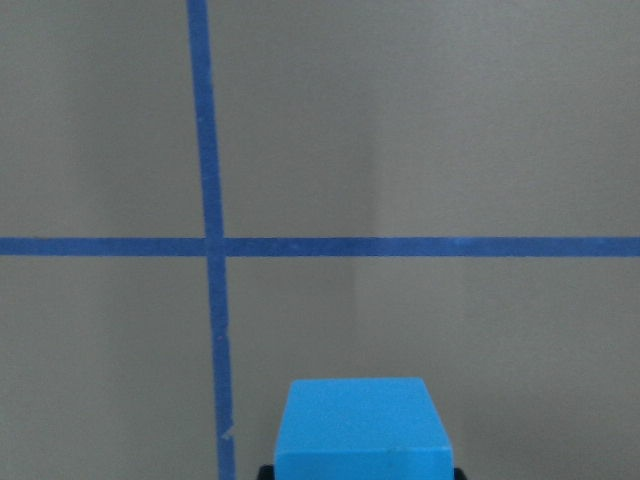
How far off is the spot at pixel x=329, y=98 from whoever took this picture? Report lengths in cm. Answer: I'd estimate 22.7cm.
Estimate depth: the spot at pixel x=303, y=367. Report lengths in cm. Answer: I'd say 24.5cm.
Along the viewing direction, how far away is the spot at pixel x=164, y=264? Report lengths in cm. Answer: The depth is 24.3cm.
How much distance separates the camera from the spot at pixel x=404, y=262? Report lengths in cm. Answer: Its depth is about 23.5cm.
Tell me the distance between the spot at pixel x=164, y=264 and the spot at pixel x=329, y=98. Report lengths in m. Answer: About 0.121m apart.
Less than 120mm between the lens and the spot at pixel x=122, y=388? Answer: no
